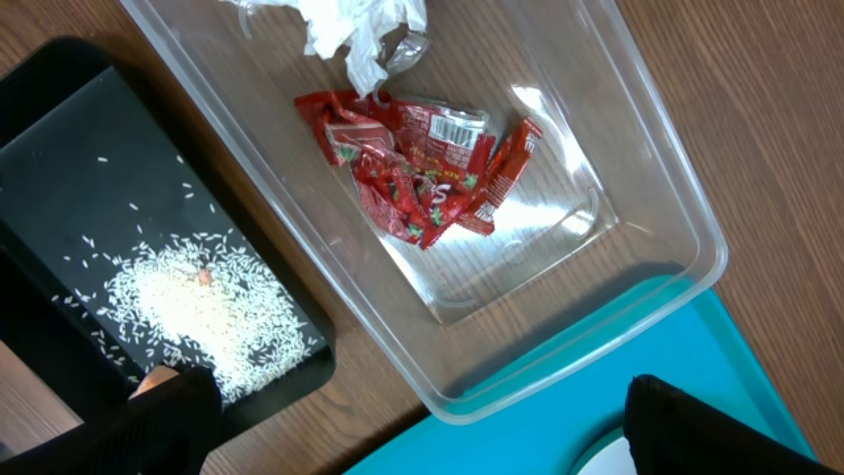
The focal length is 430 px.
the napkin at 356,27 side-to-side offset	left by 3.6 cm
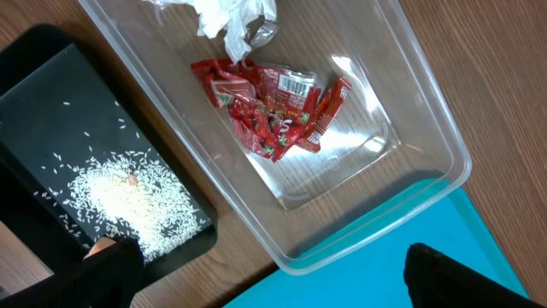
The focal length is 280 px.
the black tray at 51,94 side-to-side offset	left by 23.9 cm
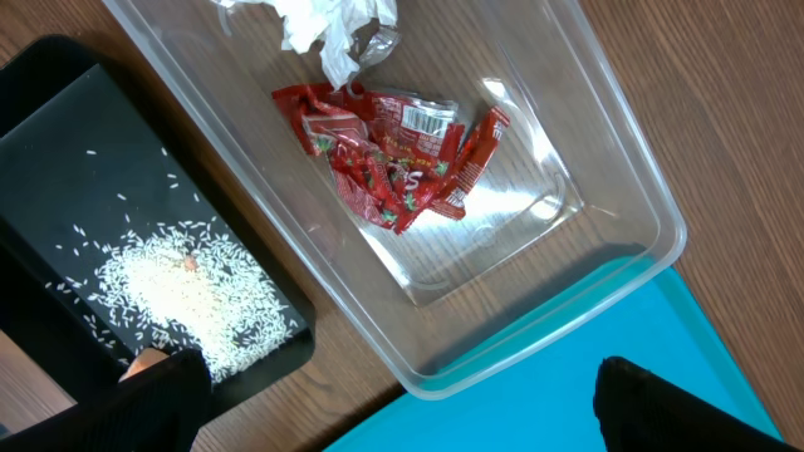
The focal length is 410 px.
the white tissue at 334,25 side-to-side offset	left by 3.9 cm
